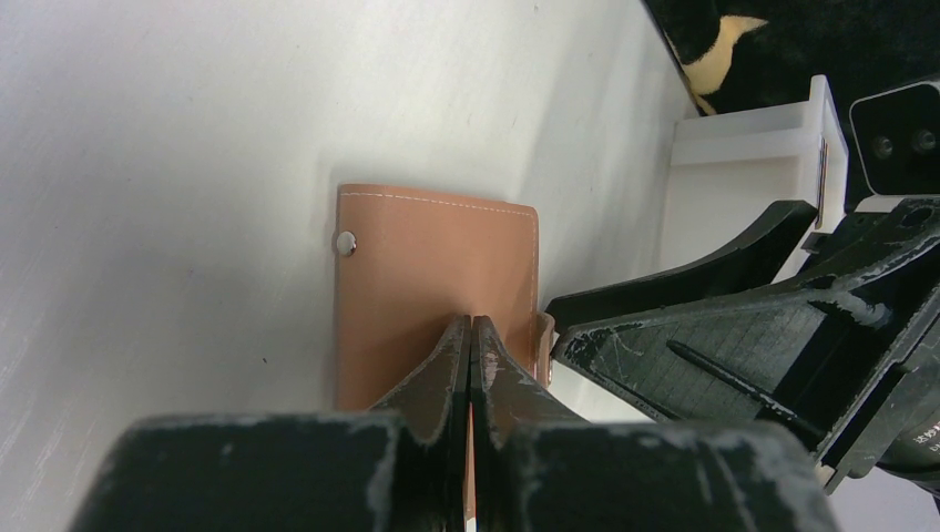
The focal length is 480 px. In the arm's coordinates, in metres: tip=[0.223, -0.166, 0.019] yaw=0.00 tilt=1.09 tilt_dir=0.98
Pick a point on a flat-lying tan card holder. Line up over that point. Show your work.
Flat-lying tan card holder: at (441, 263)
Going straight down, the gripper lands at: (432, 320)
Gap right in the picture ≈ -0.007 m
Gap up in the picture ≈ 0.020 m
Picture right, in the arm's axes = (cos(yaw), sin(yaw)) = (cos(0.00), sin(0.00)) = (1.000, 0.000)
Picture up, in the arm's axes = (-sin(yaw), cos(yaw)) = (0.000, 1.000)
Move = gap right · picture right + gap up · picture up = -0.007 · (1.000, 0.000) + 0.020 · (0.000, 1.000) = (-0.007, 0.020) m
New position = tip + move = (0.223, -0.166) + (-0.007, 0.020) = (0.216, -0.146) m
Distance to move = √((-0.007)² + 0.020²) = 0.021 m
Lined up before moving (within 0.02 m)? 0.021 ≥ 0.02, so no
